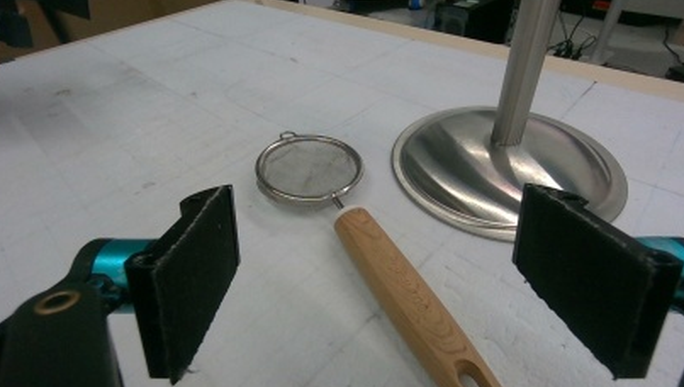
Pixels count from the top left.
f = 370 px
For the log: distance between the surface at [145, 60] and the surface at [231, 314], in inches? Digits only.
16
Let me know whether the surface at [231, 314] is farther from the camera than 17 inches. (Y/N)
N.
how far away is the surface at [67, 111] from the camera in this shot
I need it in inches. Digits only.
14
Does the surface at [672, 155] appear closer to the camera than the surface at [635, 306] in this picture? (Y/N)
N.
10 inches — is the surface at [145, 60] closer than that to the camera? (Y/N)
N.
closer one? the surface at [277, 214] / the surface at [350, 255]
surface at [350, 255]
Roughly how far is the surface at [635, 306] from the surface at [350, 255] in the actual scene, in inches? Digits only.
5
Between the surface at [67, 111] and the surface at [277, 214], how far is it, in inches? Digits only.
11
